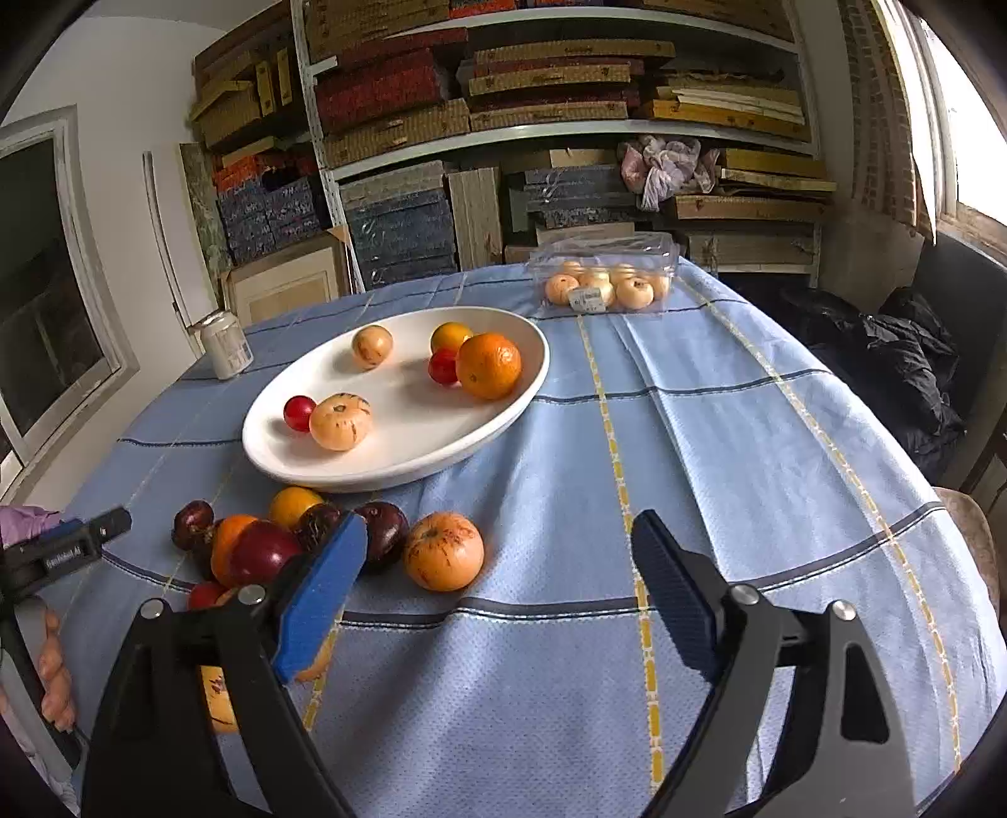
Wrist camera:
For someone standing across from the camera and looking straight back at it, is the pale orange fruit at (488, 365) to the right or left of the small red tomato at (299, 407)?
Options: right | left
left

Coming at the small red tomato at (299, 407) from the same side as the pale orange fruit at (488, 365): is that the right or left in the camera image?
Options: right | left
right

